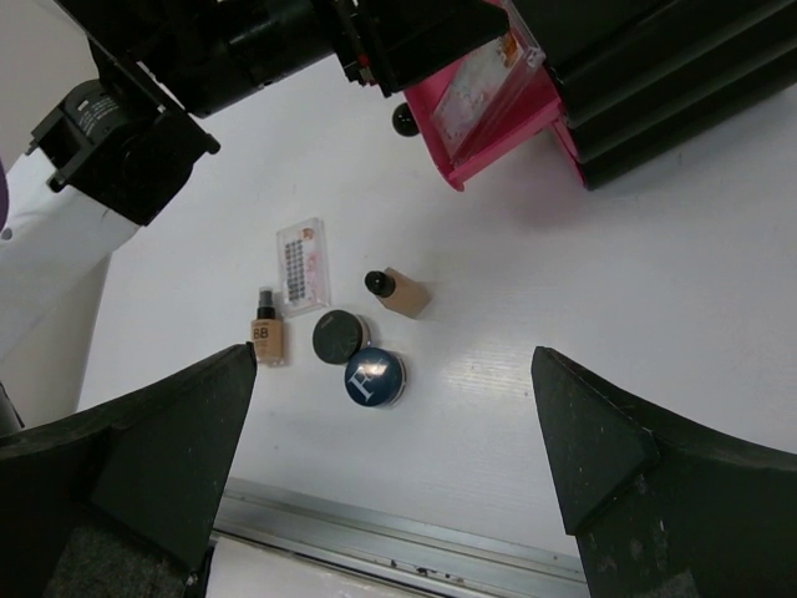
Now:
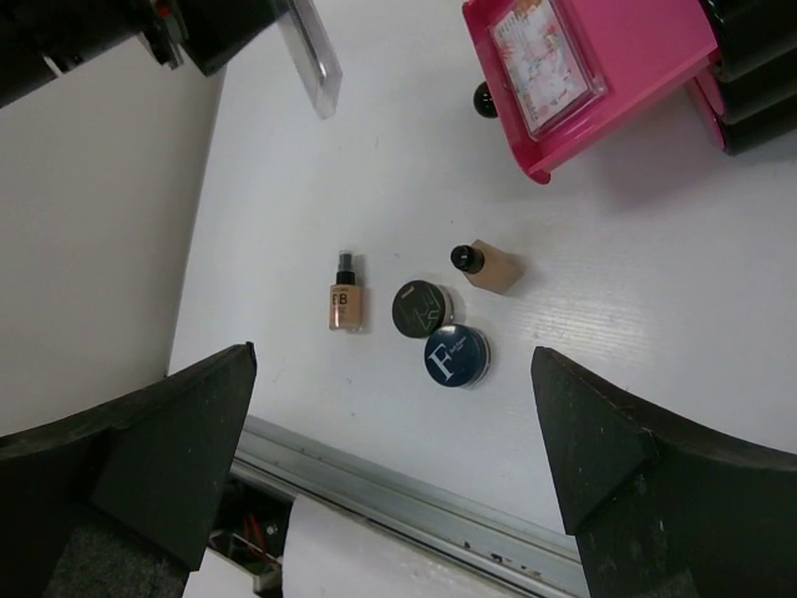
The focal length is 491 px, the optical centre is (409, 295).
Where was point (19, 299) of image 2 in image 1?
out of view
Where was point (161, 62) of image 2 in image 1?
moved
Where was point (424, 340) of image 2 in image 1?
[343, 365]
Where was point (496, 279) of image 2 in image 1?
[407, 303]
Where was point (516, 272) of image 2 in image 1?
[425, 297]
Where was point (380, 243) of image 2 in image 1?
[299, 279]
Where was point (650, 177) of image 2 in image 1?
[532, 210]
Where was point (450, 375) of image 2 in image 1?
[369, 395]
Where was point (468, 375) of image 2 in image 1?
[386, 394]
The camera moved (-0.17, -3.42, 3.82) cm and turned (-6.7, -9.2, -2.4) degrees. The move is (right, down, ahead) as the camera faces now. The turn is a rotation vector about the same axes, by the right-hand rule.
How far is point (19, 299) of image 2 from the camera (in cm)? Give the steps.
Match in image 1: out of view, so can't triangulate
Depth by eye ≈ 67.6 cm
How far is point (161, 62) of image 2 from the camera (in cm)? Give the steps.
Match in image 1: it moved, so can't triangulate
Depth by eye ≈ 32.0 cm
